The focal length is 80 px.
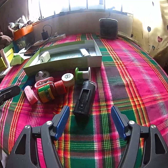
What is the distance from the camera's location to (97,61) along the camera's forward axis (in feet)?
0.646

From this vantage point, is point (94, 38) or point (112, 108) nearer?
point (112, 108)

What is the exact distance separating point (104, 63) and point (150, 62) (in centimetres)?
20.5

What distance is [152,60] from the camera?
0.764 feet

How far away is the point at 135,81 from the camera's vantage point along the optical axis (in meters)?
0.165

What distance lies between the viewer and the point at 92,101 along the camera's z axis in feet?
0.424

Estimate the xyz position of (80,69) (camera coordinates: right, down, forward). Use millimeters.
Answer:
(-10, -40, 210)

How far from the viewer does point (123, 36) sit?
442 mm

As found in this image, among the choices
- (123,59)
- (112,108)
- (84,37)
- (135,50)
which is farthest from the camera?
(84,37)

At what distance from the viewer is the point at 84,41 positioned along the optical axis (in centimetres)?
28.4

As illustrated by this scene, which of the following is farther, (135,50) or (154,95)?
(135,50)

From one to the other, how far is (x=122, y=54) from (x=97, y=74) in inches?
6.08

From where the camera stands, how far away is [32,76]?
0.198m

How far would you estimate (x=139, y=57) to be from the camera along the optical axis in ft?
0.803

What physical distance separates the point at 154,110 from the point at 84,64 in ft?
0.658

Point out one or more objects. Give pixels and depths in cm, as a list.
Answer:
- white cap (68,78): 16.3 cm
- green spool (83,74): 16.5 cm
- black cylinder (84,99): 12.5 cm
- green box (64,63): 19.6 cm
- dark heater (108,28): 35.9 cm
- white charger (44,56): 23.6 cm

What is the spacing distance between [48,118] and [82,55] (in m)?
0.211

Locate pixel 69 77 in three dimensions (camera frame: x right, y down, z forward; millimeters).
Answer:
(-30, -14, 166)
